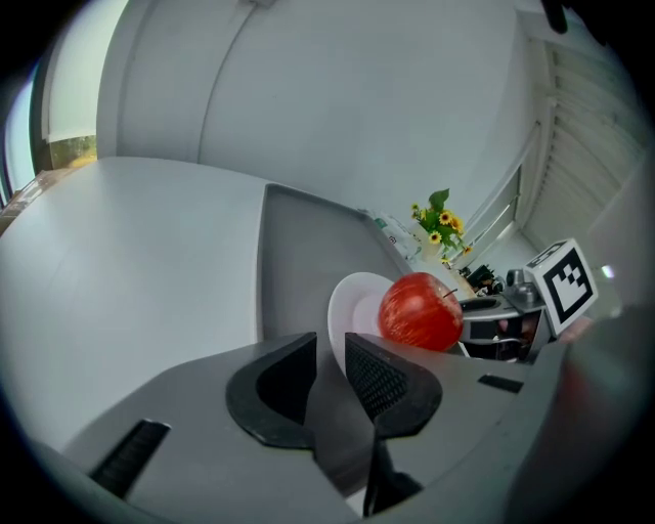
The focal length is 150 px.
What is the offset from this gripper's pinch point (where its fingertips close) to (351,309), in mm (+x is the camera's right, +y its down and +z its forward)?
(14, -4, 42)

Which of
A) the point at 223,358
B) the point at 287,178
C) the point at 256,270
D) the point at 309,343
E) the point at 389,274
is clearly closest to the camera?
the point at 223,358

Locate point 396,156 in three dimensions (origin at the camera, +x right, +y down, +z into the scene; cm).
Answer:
(26.1, -41.3, 51.4)

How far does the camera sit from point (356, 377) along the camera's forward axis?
0.296ft

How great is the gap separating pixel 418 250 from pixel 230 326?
1.270ft

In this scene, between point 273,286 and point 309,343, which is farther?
point 273,286

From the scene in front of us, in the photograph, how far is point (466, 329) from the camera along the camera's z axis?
0.128 metres

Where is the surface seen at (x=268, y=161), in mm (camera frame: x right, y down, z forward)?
(-185, -301, 401)

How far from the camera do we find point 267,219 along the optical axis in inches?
7.79

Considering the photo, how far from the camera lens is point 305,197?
30.7 centimetres

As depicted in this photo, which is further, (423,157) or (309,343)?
(423,157)

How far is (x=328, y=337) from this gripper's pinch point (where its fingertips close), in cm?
2.6

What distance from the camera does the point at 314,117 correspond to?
1.140 ft

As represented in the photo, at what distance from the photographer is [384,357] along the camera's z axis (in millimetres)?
70

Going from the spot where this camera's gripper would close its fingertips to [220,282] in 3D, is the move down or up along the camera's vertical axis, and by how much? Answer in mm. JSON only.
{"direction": "up", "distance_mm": 31}

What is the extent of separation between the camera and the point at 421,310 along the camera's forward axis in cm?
11.7

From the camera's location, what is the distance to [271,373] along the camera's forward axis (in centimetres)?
6.2

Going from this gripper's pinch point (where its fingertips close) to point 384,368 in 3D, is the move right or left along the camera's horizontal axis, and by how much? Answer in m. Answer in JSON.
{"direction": "right", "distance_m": 0.018}

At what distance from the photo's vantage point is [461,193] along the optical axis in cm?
82.5

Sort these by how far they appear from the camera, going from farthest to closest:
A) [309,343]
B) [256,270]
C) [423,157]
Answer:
[423,157], [256,270], [309,343]

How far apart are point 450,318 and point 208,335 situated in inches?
8.16

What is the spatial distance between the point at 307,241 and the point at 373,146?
48.9 cm

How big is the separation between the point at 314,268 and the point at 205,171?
1.165 feet

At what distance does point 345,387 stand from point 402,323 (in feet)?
0.231

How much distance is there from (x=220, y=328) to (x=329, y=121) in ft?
1.786

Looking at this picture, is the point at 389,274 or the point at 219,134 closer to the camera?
the point at 389,274

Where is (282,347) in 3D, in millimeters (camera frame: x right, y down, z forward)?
(-29, 53, 86)
